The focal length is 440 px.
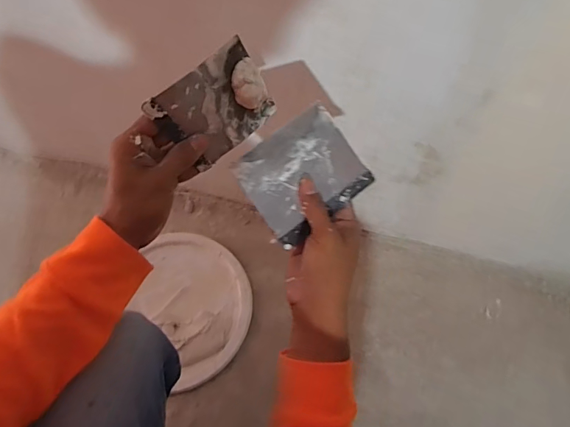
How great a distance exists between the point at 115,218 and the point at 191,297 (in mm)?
474

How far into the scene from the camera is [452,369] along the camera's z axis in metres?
0.79

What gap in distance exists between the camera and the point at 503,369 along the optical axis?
2.566ft

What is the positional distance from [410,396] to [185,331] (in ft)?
1.35

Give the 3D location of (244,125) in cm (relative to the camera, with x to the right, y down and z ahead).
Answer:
(-4.1, -9.0, 44.8)

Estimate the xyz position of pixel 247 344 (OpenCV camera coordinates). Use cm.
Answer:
(-6.7, 23.7, 79.2)

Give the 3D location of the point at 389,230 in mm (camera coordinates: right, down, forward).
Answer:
(206, 34, 856)

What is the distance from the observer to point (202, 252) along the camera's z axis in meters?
0.88

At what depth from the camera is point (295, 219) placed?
45.0cm

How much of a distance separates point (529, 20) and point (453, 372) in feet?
1.95

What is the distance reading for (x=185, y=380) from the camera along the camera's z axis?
2.495ft

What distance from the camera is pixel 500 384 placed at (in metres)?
0.77

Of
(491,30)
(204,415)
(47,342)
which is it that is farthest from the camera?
(204,415)

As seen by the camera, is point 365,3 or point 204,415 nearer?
point 365,3

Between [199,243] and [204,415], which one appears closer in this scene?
[204,415]

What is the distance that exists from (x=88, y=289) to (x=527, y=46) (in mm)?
503

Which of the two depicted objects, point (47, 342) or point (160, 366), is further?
point (160, 366)

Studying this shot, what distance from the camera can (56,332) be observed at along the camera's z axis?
1.255 ft

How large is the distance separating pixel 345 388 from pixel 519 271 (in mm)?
585

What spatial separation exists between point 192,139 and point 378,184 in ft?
1.35

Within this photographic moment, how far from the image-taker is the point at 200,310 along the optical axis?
0.82 m

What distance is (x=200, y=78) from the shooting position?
389mm

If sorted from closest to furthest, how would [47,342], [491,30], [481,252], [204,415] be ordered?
[47,342], [491,30], [204,415], [481,252]
